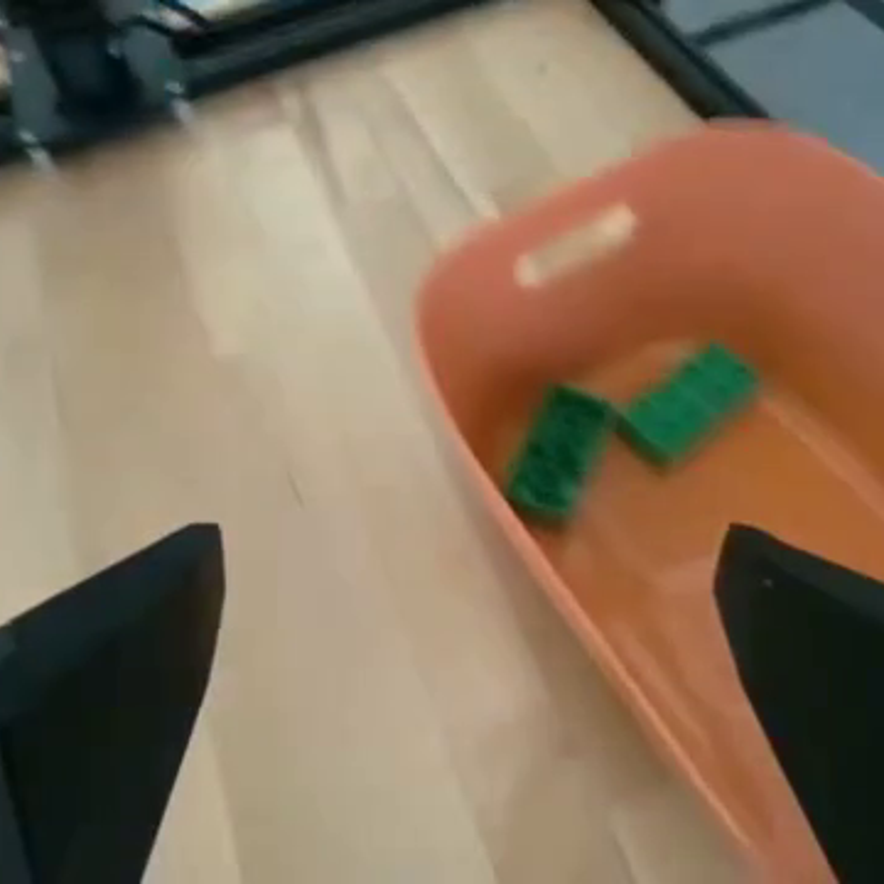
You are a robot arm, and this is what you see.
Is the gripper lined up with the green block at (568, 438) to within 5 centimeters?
nope
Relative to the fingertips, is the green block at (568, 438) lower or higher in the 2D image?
higher
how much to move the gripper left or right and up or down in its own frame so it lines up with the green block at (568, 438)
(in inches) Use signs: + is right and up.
2.7, -2.9
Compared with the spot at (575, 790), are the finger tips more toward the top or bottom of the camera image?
top
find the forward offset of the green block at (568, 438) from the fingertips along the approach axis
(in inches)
9.7
